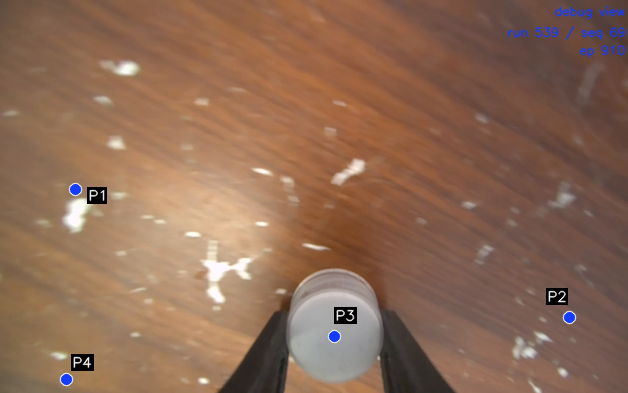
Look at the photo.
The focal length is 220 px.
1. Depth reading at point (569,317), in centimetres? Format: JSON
{"result_cm": 10.6}
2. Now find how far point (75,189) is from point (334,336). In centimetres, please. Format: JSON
{"result_cm": 11.3}
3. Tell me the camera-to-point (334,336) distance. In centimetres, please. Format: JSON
{"result_cm": 8.4}
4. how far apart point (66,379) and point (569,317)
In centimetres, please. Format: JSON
{"result_cm": 23.9}
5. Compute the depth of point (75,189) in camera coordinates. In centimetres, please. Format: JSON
{"result_cm": 8.5}
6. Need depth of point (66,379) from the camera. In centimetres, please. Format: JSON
{"result_cm": 10.1}
